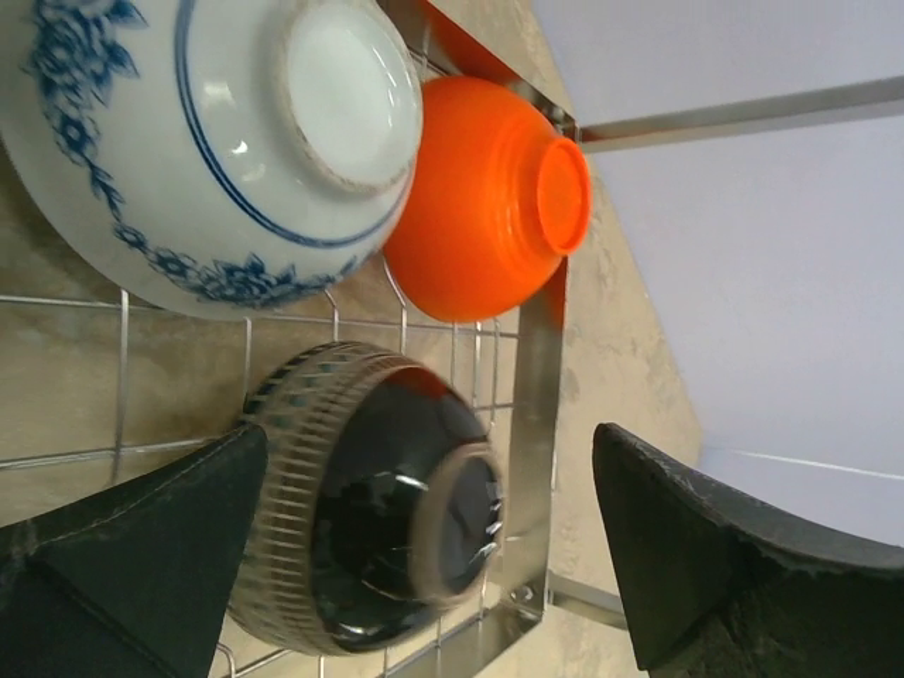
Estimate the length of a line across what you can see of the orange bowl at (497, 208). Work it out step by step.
Real span ≈ 9.6 cm
Edges: (465, 321), (519, 99)
Span in pixels = √((519 - 465)² + (321 - 99)²) = 228 px
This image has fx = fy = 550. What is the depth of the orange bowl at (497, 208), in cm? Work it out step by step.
Distance from the camera = focal length · real span / span in pixels = 550 · 9.6 / 228 = 23.2 cm
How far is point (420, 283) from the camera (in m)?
0.229
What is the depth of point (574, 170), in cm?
23.3
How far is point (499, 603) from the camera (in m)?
0.320
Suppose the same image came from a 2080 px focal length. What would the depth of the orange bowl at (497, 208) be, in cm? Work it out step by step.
Distance from the camera = focal length · real span / span in pixels = 2080 · 9.6 / 228 = 87.6 cm
